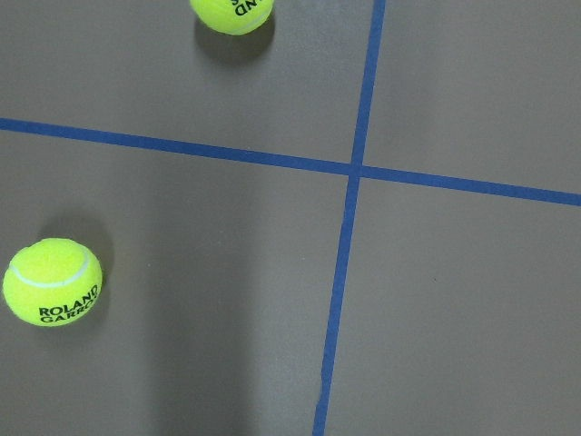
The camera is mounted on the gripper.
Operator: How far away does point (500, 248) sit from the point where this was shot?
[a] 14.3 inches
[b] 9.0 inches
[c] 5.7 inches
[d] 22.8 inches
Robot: [a] 14.3 inches
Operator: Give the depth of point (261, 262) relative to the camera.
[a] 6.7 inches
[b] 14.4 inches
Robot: [b] 14.4 inches
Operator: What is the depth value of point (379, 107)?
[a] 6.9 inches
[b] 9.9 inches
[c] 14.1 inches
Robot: [c] 14.1 inches
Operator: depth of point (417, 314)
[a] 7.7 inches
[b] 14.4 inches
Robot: [b] 14.4 inches
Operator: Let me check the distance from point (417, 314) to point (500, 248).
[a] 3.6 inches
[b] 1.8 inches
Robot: [a] 3.6 inches
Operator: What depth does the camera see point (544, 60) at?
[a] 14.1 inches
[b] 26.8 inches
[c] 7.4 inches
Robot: [a] 14.1 inches
